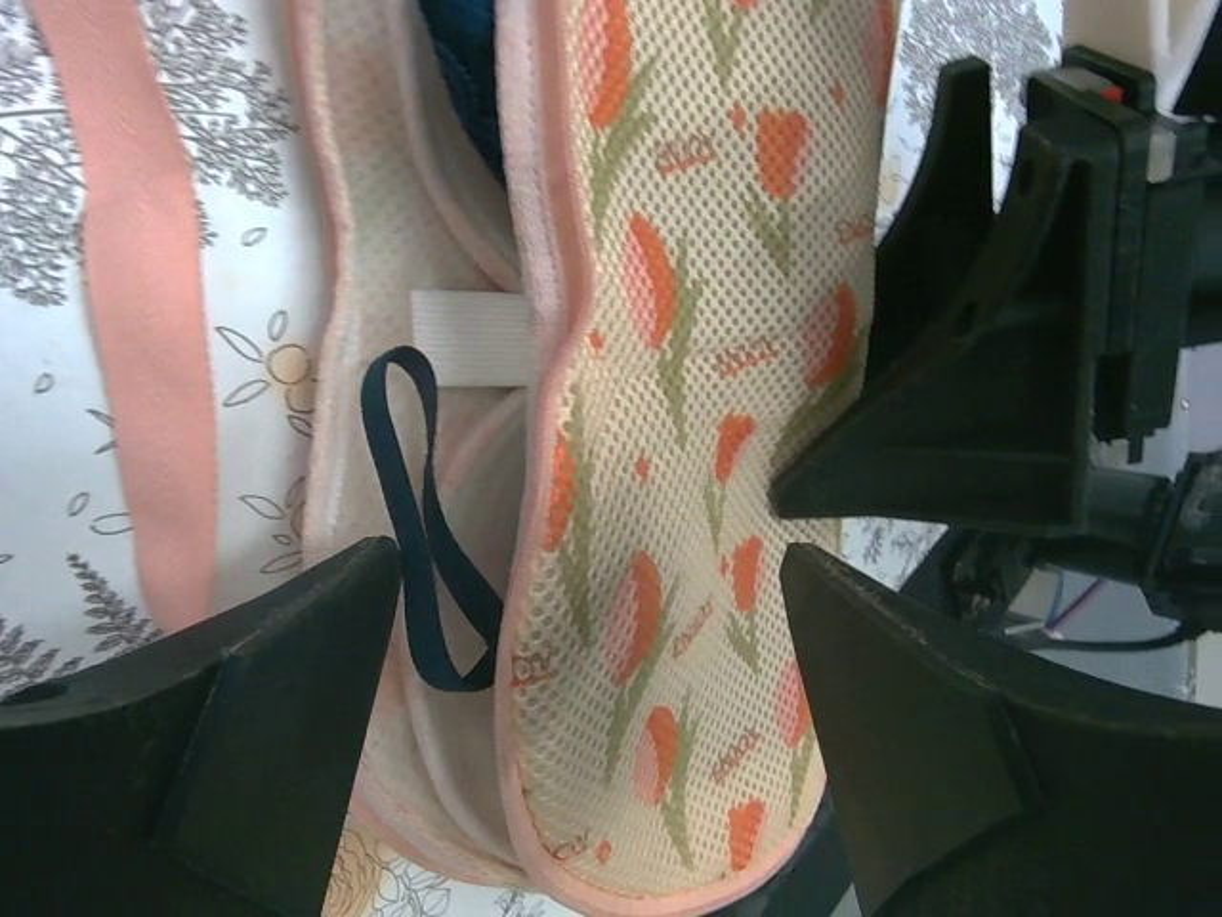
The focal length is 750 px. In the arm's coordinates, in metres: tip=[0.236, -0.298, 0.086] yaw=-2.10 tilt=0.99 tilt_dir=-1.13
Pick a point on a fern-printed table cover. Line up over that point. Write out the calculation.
Fern-printed table cover: pixel (69, 593)
Going straight down, the gripper lands at: (557, 546)
Error right in the picture: about -0.080 m
Error up in the picture: about -0.008 m
Picture right, in the arm's axes = (cos(yaw), sin(yaw)) = (cos(-2.10), sin(-2.10)) = (-0.505, -0.863)
Picture up, in the arm's axes = (-sin(yaw), cos(yaw)) = (0.863, -0.505)
Move = error right * picture right + error up * picture up = -0.080 * (-0.505, -0.863) + (-0.008) * (0.863, -0.505) = (0.033, 0.073) m
New position = tip + move = (0.236, -0.298) + (0.033, 0.073) = (0.269, -0.225) m
Distance to move = sqrt(0.033^2 + 0.073^2) = 0.080 m
Lined up already (within 0.02 m)? 0.080 >= 0.02, so no
